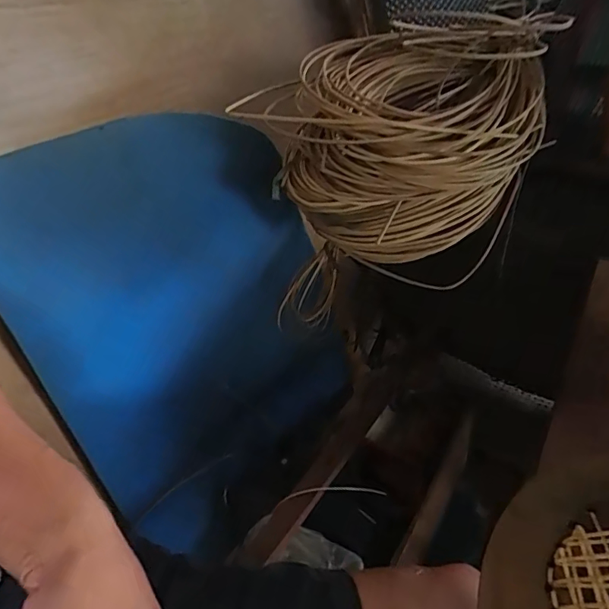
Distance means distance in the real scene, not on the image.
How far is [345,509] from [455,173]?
0.524 m

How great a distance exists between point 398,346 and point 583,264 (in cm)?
36.9

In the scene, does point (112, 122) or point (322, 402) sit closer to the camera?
point (112, 122)

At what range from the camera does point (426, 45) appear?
58.6cm

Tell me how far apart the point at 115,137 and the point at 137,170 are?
53mm

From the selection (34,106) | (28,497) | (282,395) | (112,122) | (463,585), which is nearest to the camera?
(28,497)

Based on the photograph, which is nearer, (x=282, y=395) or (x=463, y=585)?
(x=463, y=585)

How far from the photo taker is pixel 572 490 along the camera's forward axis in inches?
13.84

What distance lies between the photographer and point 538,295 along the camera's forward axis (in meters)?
0.805

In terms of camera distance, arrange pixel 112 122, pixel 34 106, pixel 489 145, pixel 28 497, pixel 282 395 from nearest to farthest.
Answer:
pixel 28 497 < pixel 489 145 < pixel 34 106 < pixel 112 122 < pixel 282 395

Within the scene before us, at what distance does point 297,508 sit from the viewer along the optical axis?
2.222 ft

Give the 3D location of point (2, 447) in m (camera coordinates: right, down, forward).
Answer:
(-0.179, 0.085, 0.304)

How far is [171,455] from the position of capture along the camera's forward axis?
2.512 feet

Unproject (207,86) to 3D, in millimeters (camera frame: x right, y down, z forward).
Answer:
(-160, -359, 844)

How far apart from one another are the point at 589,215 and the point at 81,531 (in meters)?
0.676

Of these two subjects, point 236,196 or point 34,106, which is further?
point 236,196

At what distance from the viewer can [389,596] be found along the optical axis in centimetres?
39.9

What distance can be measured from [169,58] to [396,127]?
0.477 meters

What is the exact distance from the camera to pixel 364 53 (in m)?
0.625

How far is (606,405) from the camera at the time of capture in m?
0.783

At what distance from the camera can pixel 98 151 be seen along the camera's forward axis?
69.9 cm

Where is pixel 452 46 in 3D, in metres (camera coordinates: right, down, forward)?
(0.175, -0.303, 0.602)

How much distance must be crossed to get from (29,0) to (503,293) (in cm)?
78.0
